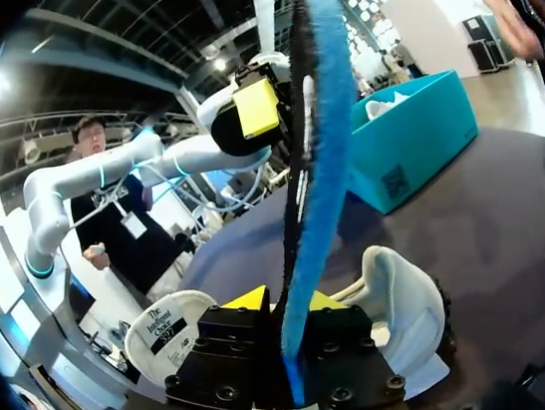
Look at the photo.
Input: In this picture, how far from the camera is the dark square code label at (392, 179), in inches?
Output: It's 10.9 inches away.
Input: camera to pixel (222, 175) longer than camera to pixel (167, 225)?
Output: no
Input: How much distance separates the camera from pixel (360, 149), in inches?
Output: Looks like 10.4 inches.
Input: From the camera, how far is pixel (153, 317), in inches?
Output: It's 3.9 inches away.
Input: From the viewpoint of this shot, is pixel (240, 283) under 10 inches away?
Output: no
